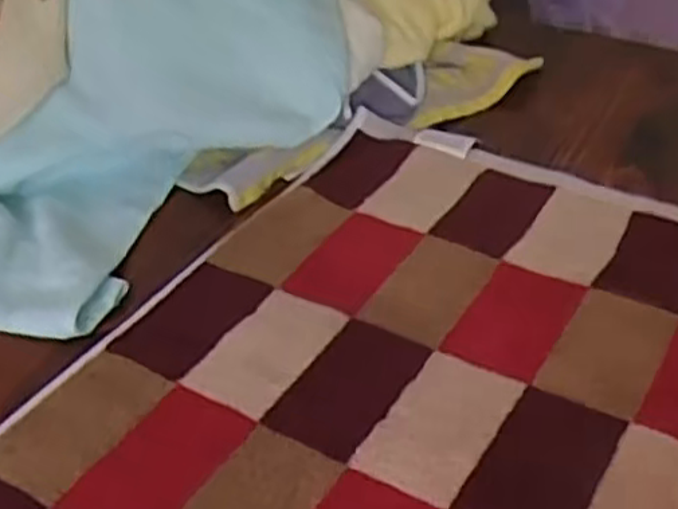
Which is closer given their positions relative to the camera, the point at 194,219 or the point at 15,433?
the point at 15,433

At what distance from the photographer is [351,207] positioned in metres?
0.574

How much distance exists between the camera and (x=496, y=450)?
0.397 m

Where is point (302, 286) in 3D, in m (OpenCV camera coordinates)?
(-0.021, 0.019, 0.508)

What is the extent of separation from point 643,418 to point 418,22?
0.392m

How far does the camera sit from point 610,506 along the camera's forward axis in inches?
14.51

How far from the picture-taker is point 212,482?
0.411 m

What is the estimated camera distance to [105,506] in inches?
15.97

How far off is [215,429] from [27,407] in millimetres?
102

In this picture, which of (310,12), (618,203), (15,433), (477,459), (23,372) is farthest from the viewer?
(310,12)

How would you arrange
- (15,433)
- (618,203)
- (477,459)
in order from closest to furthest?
(477,459) < (15,433) < (618,203)

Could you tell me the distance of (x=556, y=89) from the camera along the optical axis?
673 millimetres

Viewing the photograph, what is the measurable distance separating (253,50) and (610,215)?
0.888 ft

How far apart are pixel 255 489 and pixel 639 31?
1.825 meters

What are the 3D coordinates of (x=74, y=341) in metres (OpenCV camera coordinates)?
(-0.150, 0.050, 0.500)

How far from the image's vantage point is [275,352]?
472mm

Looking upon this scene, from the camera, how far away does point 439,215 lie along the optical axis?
22.01 inches

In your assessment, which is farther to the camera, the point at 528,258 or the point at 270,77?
the point at 270,77

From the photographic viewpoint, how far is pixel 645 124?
63.0 centimetres

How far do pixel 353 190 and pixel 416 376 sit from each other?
0.595 feet

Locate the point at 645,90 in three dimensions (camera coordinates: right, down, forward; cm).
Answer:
(25.3, -13.6, 66.7)

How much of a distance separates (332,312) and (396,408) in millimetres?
84
